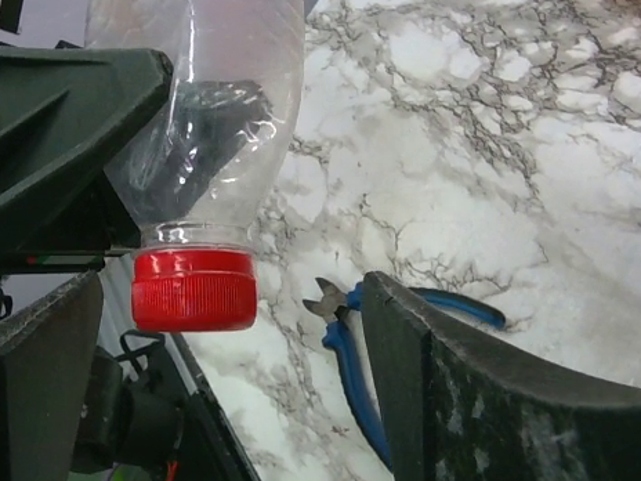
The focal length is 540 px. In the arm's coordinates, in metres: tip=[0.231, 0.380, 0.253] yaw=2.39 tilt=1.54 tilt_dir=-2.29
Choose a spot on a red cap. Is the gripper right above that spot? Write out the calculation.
Red cap: pixel (195, 289)
Going straight down, the gripper lands at: (544, 449)
Offset right in the image: about 0.004 m
Offset up in the image: about -0.009 m, after correcting for the viewing angle (in raw pixels, the point is above the landing spot)
Image right, in the arm's axes = (cos(yaw), sin(yaw)) = (cos(2.39), sin(2.39)) = (-0.731, 0.683)
Image up, in the arm's axes = (-sin(yaw), cos(yaw)) = (-0.683, -0.731)
Move = offset right * image right + offset up * image up = 0.004 * (-0.731, 0.683) + (-0.009) * (-0.683, -0.731) = (0.003, 0.009) m
Target = tip + move = (0.231, 0.380) + (0.003, 0.009) = (0.234, 0.389) m
Length of the move = sqrt(0.003^2 + 0.009^2) = 0.009 m
Lined up (within 0.02 m)? 0.009 < 0.02, so yes
